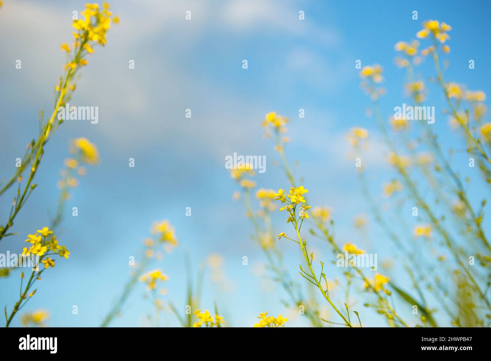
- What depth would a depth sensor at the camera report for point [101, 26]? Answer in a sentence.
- In camera coordinates, point [101, 26] has a depth of 46.7cm.
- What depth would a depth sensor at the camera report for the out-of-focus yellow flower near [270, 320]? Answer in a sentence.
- In camera coordinates, the out-of-focus yellow flower near [270, 320] has a depth of 45.1cm.
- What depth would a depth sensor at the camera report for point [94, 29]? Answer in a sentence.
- In camera coordinates, point [94, 29] has a depth of 46.6cm.
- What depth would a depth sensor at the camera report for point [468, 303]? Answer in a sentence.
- In camera coordinates, point [468, 303] has a depth of 48.2cm.
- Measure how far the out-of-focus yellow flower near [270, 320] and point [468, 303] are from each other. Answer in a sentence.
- The estimated distance from point [468, 303] to the out-of-focus yellow flower near [270, 320] is 26.2cm.
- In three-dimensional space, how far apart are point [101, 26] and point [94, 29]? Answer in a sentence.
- The real-world distance between point [101, 26] and point [94, 29] is approximately 0.9cm.
